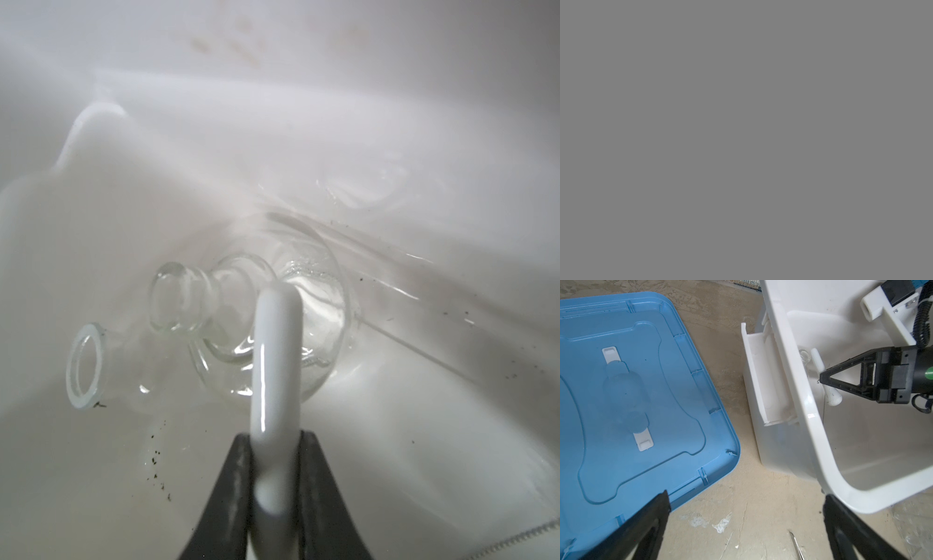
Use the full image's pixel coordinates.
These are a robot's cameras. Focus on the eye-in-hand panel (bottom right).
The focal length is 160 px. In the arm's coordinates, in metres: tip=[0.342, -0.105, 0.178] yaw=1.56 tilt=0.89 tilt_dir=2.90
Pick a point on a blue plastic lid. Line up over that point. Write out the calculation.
Blue plastic lid: at (613, 385)
Going straight down, the gripper lands at: (714, 492)
Gap right in the image ≈ -0.159 m
Gap up in the image ≈ 0.137 m
Image right, in the arm's axes = (cos(yaw), sin(yaw)) = (cos(1.56), sin(1.56)) = (0.011, 1.000)
Image up, in the arm's axes = (-sin(yaw), cos(yaw)) = (-1.000, 0.011)
Move = gap right * image right + gap up * image up = -0.159 * (0.011, 1.000) + 0.137 * (-1.000, 0.011) = (-0.139, -0.157) m
New position = tip + move = (0.342, -0.105) + (-0.139, -0.157) = (0.203, -0.262) m
Distance to move = sqrt((-0.139)^2 + (-0.157)^2) = 0.210 m
Lined up before moving (within 0.02 m)? 0.210 >= 0.02, so no
